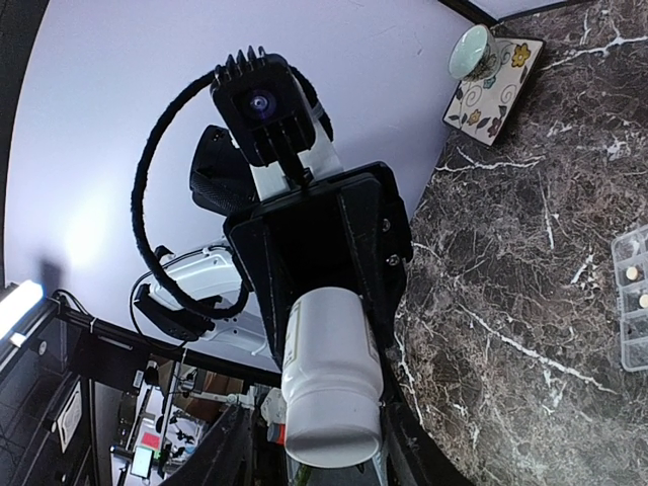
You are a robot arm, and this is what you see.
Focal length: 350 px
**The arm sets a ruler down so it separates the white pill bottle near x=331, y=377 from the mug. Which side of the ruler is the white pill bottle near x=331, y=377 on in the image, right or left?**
left

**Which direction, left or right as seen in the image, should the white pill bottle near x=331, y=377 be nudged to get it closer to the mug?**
right

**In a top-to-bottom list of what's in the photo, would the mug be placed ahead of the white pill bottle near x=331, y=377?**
yes

